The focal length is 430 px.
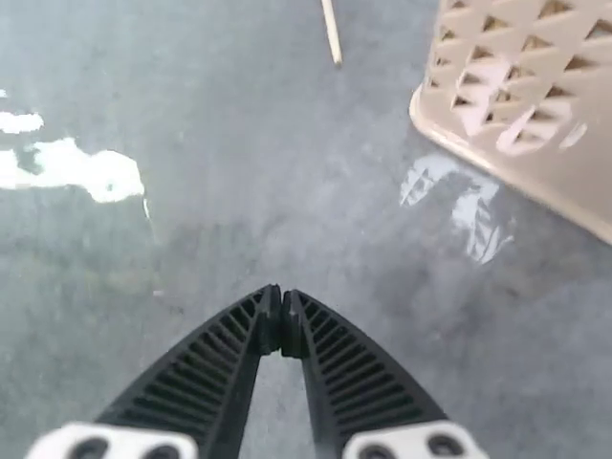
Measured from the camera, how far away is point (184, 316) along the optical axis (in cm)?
21.1

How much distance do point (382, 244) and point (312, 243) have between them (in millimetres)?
35

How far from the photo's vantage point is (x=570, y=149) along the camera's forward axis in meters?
0.17

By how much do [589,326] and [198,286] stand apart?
17.9 centimetres

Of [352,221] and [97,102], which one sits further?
[97,102]

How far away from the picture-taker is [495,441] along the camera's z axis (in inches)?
7.09

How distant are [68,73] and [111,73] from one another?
0.03 metres

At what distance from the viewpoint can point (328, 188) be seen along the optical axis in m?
0.23

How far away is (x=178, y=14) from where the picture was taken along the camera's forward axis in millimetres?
274

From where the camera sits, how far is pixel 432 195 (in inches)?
8.59

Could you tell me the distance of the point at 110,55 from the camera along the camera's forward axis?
26.9cm

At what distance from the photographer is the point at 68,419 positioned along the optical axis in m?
0.20

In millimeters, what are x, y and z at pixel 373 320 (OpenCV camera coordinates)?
(33, 44, 201)

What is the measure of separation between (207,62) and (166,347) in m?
0.16

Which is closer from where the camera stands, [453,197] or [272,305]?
[272,305]

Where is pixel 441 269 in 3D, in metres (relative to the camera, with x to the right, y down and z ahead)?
(0.066, 0.021, 0.206)

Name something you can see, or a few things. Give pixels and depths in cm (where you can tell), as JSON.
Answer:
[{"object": "clear wrapper", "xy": [459, 201]}, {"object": "basket", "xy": [535, 96], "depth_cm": 16.5}]

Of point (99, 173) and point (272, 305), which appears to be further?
point (99, 173)
